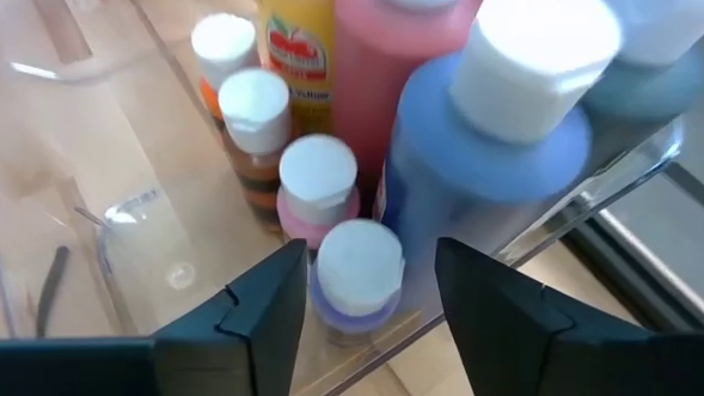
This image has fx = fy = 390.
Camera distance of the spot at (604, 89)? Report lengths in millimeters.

103 mm

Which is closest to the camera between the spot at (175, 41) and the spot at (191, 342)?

The spot at (191, 342)

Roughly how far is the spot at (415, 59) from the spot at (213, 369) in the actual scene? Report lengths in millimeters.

95 mm

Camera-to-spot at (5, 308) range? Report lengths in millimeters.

201 mm

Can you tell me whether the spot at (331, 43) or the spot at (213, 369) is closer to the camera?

The spot at (213, 369)

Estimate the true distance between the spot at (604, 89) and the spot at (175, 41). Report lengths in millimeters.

294 mm

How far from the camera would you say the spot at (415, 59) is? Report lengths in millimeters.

111 mm

